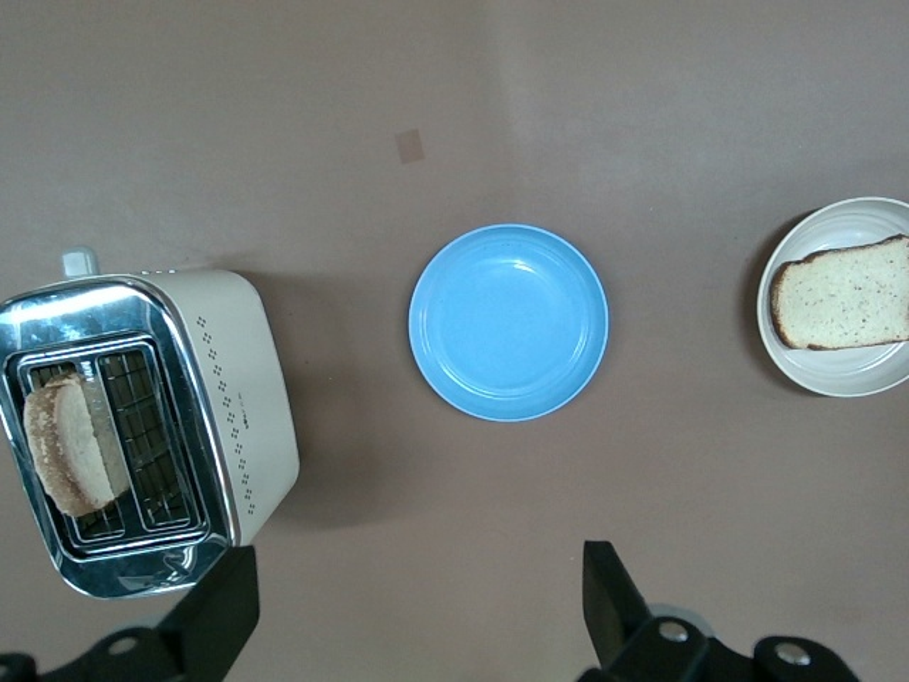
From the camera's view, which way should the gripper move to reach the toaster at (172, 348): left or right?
Left.
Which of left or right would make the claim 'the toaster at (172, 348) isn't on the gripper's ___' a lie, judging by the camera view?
Left.
